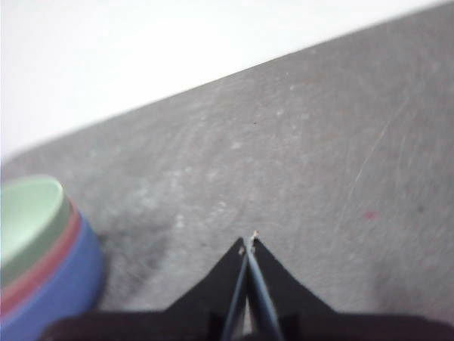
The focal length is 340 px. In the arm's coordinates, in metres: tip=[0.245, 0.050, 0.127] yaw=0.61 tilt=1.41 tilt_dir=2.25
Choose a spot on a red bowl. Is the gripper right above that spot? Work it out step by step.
Red bowl: at (26, 285)
Where the gripper would land: below the image
Gap right in the image ~ -0.185 m
Gap up in the image ~ 0.070 m
Image right, in the arm's axes = (cos(yaw), sin(yaw)) = (cos(0.61), sin(0.61)) = (0.820, 0.573)
Image up, in the arm's axes = (-sin(yaw), cos(yaw)) = (-0.573, 0.820)
Move = gap right * image right + gap up * image up = -0.185 * (0.820, 0.573) + 0.070 * (-0.573, 0.820) = (-0.192, -0.049) m
Target = tip + move = (0.245, 0.050) + (-0.192, -0.049) = (0.053, 0.001) m
Distance to move = sqrt((-0.192)**2 + (-0.049)**2) = 0.198 m
Lined up (within 0.02 m)? 0.198 >= 0.02, so no
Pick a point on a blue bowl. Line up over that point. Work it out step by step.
Blue bowl: at (71, 290)
Where the gripper would land: below the image
Gap right in the image ~ -0.180 m
Gap up in the image ~ 0.090 m
Image right, in the arm's axes = (cos(yaw), sin(yaw)) = (cos(0.61), sin(0.61)) = (0.820, 0.573)
Image up, in the arm's axes = (-sin(yaw), cos(yaw)) = (-0.573, 0.820)
Move = gap right * image right + gap up * image up = -0.180 * (0.820, 0.573) + 0.090 * (-0.573, 0.820) = (-0.199, -0.029) m
Target = tip + move = (0.245, 0.050) + (-0.199, -0.029) = (0.046, 0.021) m
Distance to move = sqrt((-0.199)**2 + (-0.029)**2) = 0.201 m
Lined up already (within 0.02 m)? 0.201 >= 0.02, so no
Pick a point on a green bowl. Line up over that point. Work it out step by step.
Green bowl: at (35, 208)
Where the gripper would land: below the image
Gap right in the image ~ -0.235 m
Gap up in the image ~ 0.175 m
Image right, in the arm's axes = (cos(yaw), sin(yaw)) = (cos(0.61), sin(0.61)) = (0.820, 0.573)
Image up, in the arm's axes = (-sin(yaw), cos(yaw)) = (-0.573, 0.820)
Move = gap right * image right + gap up * image up = -0.235 * (0.820, 0.573) + 0.175 * (-0.573, 0.820) = (-0.293, 0.009) m
Target = tip + move = (0.245, 0.050) + (-0.293, 0.009) = (-0.048, 0.059) m
Distance to move = sqrt((-0.293)**2 + 0.009**2) = 0.293 m
Lined up already (within 0.02 m)? 0.293 >= 0.02, so no
